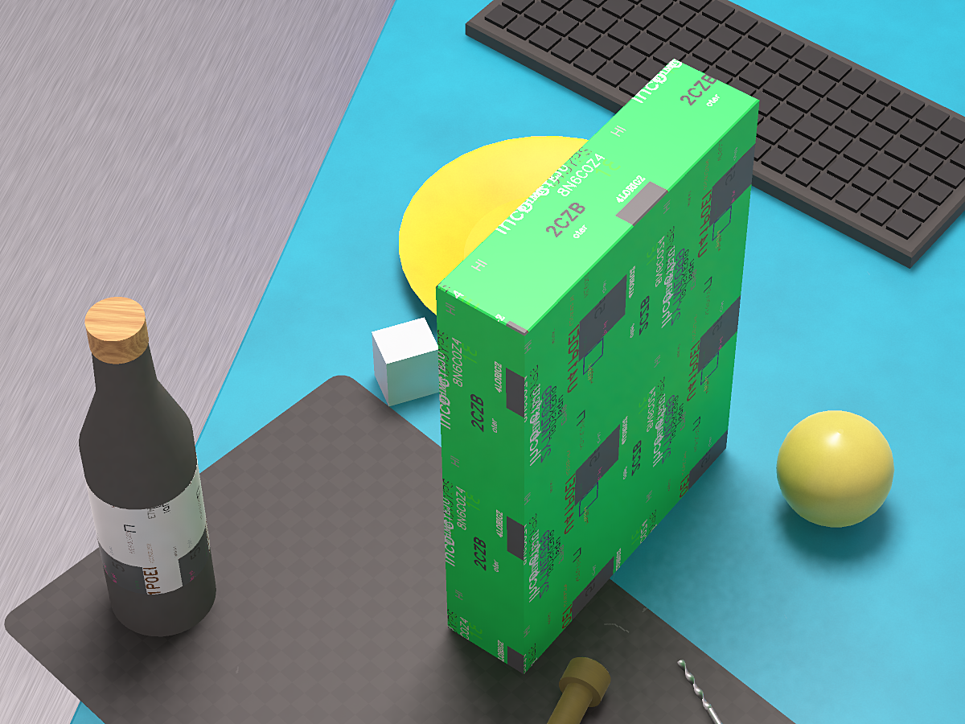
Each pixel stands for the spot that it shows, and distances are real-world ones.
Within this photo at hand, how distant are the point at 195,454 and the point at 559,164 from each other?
0.404 metres

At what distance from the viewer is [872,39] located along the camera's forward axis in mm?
1756

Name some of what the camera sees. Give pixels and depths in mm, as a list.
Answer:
- keyboard (807,92): 1696 mm
- ball (835,468): 1433 mm

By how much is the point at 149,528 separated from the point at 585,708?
253 mm

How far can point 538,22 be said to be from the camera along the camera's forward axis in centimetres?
174.7

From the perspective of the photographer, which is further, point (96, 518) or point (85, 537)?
point (85, 537)

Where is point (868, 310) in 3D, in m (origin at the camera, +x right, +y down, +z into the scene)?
(0.239, -0.032, 1.591)

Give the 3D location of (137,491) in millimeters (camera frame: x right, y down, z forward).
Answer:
(-179, 67, 1336)

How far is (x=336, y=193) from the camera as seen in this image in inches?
65.48

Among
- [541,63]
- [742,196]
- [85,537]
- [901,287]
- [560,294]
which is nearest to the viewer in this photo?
[560,294]

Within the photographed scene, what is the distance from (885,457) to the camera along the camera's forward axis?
4.743ft

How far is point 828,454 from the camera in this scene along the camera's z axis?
4.706ft

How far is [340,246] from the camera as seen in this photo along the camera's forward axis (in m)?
1.632

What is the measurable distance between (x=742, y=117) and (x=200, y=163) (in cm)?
162.5

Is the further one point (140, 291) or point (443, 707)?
point (140, 291)

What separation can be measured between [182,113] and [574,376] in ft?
5.601

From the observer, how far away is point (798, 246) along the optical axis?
1628 mm

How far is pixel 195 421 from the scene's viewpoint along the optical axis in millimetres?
2612
